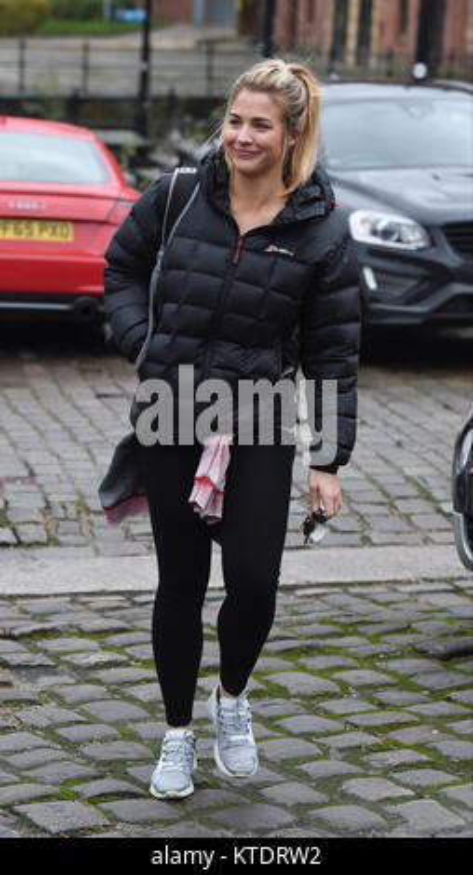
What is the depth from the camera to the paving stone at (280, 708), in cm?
533.6
